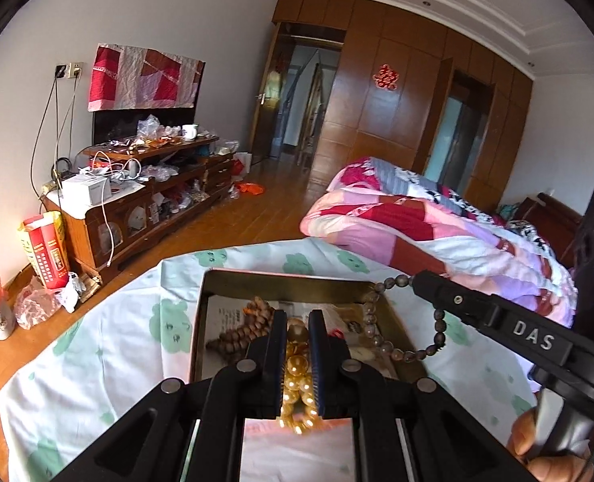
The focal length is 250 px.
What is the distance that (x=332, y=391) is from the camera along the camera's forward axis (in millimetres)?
67

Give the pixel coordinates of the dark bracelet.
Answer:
(438,330)

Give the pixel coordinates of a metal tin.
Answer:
(204, 295)

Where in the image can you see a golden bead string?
(297, 374)

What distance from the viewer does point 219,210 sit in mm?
1811

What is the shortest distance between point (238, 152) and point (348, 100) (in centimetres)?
144.7

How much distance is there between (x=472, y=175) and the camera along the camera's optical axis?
240.7cm

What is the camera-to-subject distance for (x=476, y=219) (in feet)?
3.832

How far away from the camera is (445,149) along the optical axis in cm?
309.6

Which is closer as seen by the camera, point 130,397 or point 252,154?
point 130,397

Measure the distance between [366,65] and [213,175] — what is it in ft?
7.380

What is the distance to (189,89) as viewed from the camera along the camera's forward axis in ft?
4.549

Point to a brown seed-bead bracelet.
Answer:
(249, 330)

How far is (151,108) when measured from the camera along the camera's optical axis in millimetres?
1136

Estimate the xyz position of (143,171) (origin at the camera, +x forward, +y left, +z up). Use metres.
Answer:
(1.048, 0.781, 0.367)

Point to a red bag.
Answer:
(45, 253)

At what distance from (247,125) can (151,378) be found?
3099 millimetres

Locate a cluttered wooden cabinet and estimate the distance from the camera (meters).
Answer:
(145, 202), 1.084 meters

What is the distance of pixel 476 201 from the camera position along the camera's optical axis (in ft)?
8.282

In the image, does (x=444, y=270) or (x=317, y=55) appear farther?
(x=317, y=55)

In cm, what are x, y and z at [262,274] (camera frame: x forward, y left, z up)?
(24.8, 3.5, -3.4)

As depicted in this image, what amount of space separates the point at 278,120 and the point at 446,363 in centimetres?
406.2

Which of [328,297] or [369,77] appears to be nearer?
[328,297]
